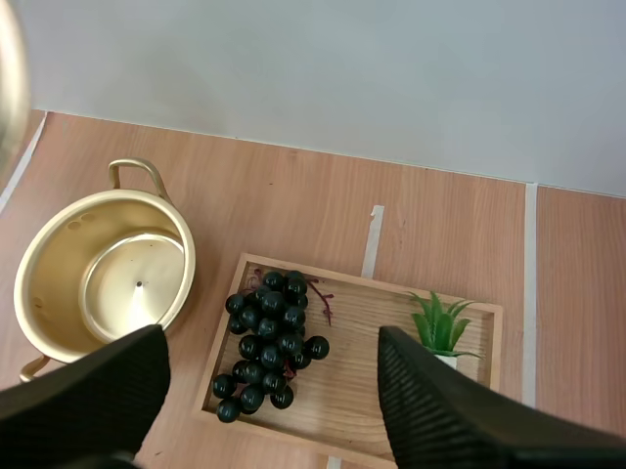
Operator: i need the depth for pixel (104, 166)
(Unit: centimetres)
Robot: Approximately 47.1 cm.
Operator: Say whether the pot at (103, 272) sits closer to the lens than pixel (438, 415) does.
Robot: No.
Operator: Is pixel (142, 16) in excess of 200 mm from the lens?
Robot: Yes.
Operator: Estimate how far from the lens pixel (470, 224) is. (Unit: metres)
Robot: Maybe 0.413 m.
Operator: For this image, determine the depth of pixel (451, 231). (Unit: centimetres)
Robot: 41.2 cm, roughly.
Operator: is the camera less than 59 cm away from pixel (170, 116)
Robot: Yes.
